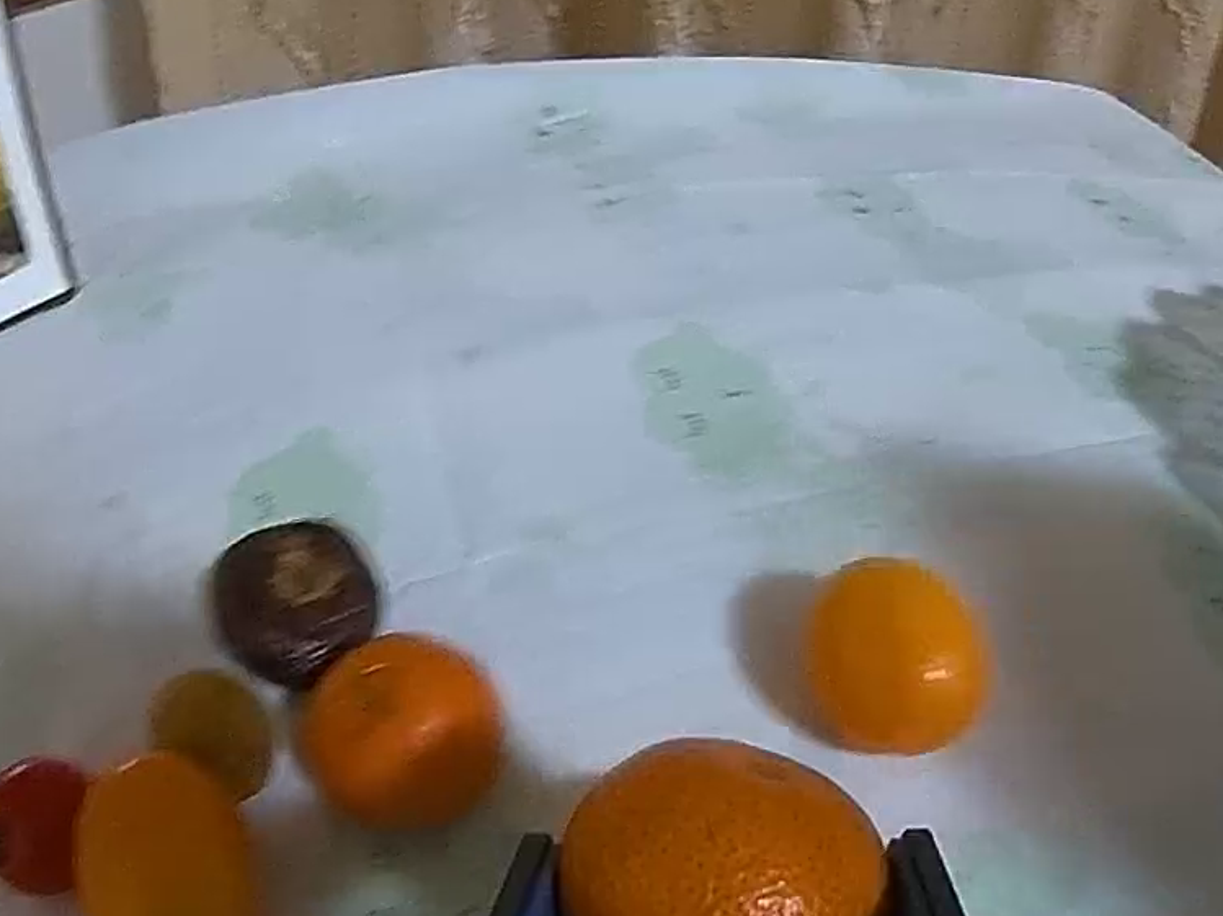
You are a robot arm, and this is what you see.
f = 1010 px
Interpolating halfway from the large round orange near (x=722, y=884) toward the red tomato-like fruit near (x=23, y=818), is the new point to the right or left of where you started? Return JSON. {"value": "left"}
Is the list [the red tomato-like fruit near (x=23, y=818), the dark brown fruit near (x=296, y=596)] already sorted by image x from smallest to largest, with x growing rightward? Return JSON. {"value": "yes"}
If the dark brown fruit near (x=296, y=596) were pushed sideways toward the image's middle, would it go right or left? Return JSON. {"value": "right"}
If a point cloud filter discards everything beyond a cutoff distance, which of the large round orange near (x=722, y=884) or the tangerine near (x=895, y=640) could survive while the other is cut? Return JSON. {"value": "the large round orange"}
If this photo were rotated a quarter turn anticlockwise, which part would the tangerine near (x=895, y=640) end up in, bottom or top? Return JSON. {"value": "top"}
